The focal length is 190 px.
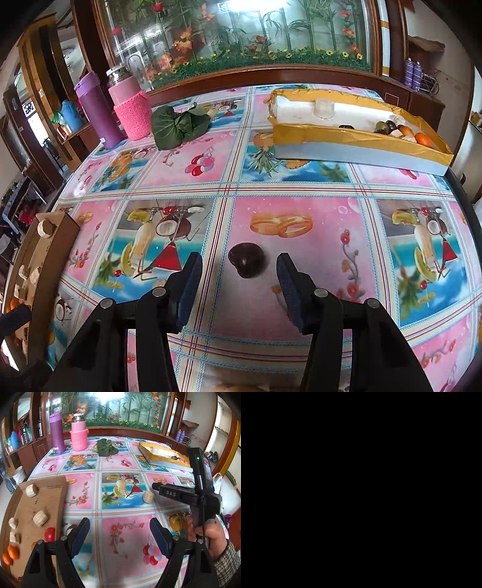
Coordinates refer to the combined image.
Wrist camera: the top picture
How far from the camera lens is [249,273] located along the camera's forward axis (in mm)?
126

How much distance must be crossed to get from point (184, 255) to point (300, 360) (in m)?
0.127

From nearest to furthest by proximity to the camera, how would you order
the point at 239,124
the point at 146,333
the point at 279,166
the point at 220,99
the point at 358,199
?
the point at 146,333
the point at 358,199
the point at 279,166
the point at 239,124
the point at 220,99

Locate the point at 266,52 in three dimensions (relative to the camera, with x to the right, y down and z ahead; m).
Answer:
(0.177, -0.962, 0.832)

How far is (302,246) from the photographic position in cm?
14.2

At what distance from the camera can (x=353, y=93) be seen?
304 mm

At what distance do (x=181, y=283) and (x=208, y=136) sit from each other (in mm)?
259

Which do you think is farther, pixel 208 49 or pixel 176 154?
pixel 208 49

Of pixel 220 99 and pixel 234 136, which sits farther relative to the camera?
pixel 220 99

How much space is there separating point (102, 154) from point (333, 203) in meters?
0.518

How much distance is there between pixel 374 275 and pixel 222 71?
1233 millimetres

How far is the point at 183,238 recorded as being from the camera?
0.167 meters

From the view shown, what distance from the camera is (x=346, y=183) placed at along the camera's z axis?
6.86 inches

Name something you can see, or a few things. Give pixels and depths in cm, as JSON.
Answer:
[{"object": "yellow-lined box", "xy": [346, 136], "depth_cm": 16.1}, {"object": "dark brown fruit", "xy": [246, 258], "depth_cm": 12.6}]

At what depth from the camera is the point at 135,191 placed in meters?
0.231

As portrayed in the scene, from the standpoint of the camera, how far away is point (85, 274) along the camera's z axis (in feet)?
0.510

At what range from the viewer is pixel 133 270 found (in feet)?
0.502

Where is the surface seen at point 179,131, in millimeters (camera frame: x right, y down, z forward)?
(-103, -134, 291)
